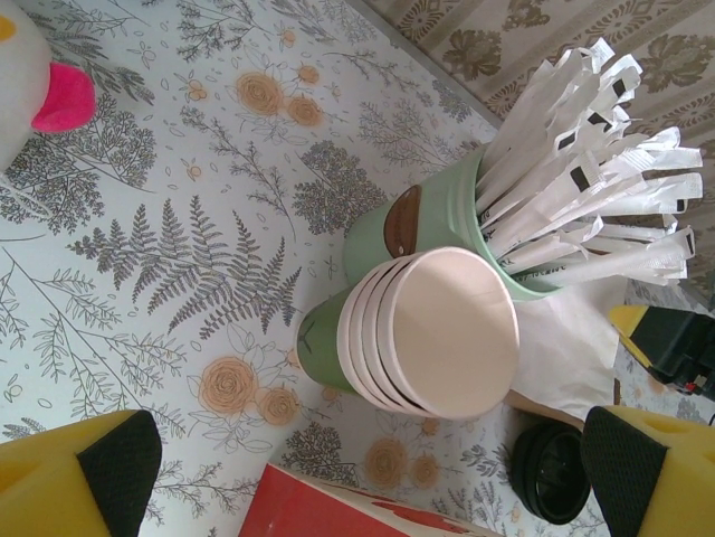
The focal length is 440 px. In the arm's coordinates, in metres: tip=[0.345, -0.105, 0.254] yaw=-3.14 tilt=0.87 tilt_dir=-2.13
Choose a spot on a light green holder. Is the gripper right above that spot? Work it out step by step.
Light green holder: pixel (448, 212)
Spot straight below the gripper: (178, 399)
Gap right in the image: about 0.121 m
Gap up in the image: about 0.109 m
Image right, in the arm's axes = (cos(yaw), sin(yaw)) = (cos(-3.14), sin(-3.14)) = (-1.000, -0.002)
Image up, in the arm's axes = (-sin(yaw), cos(yaw)) = (0.002, -1.000)
Move = gap right * image right + gap up * image up = 0.121 * (-1.000, -0.002) + 0.109 * (0.002, -1.000) = (-0.121, -0.109) m
Target = tip + move = (0.345, -0.105) + (-0.121, -0.109) = (0.224, -0.214) m
Length of the move = sqrt((-0.121)^2 + (-0.109)^2) = 0.163 m
Lined up (within 0.02 m)? 0.163 >= 0.02, so no
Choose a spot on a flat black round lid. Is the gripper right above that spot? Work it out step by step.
Flat black round lid: pixel (550, 472)
Spot straight below the gripper: (178, 399)
Gap right in the image: about 0.347 m
Gap up in the image: about -0.080 m
Image right, in the arm's axes = (cos(yaw), sin(yaw)) = (cos(-3.14), sin(-3.14)) = (-1.000, -0.002)
Image up, in the arm's axes = (-sin(yaw), cos(yaw)) = (0.002, -1.000)
Move = gap right * image right + gap up * image up = 0.347 * (-1.000, -0.002) + (-0.080) * (0.002, -1.000) = (-0.347, 0.079) m
Target = tip + move = (0.345, -0.105) + (-0.347, 0.079) = (-0.002, -0.026) m
Length of the move = sqrt((-0.347)^2 + 0.079^2) = 0.356 m
Lined up (within 0.02 m)? 0.356 >= 0.02, so no
